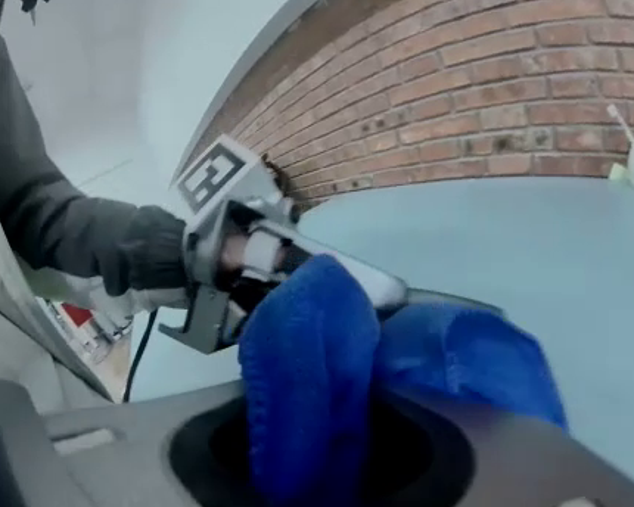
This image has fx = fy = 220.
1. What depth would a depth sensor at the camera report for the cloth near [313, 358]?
0.074 meters.
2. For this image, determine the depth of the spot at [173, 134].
1.685 meters.
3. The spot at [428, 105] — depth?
0.516 meters.
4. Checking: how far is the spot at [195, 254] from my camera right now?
0.142 meters.
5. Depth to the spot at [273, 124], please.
0.999 meters.
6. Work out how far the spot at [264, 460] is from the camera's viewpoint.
0.057 meters.
